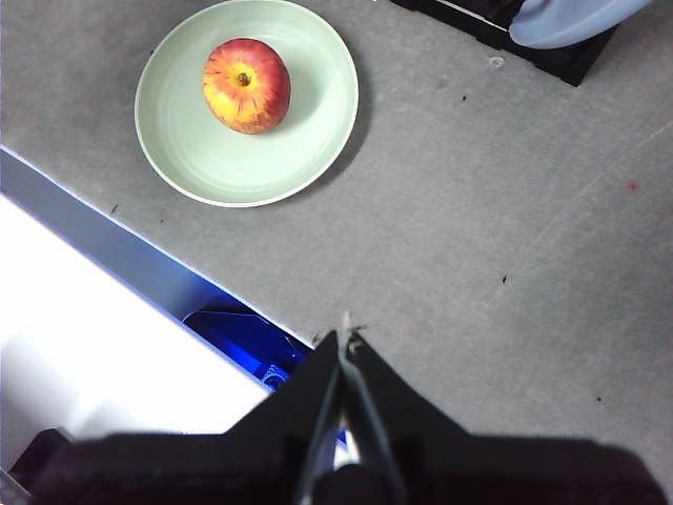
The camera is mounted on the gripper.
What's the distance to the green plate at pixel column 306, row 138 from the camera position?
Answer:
The z-distance from the camera to the green plate at pixel column 306, row 138 is 16.6 inches.
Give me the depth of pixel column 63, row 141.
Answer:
Measured from the camera, pixel column 63, row 141 is 17.5 inches away.
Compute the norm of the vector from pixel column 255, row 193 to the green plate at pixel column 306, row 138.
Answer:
The segment joining pixel column 255, row 193 and the green plate at pixel column 306, row 138 has a length of 2.6 inches.
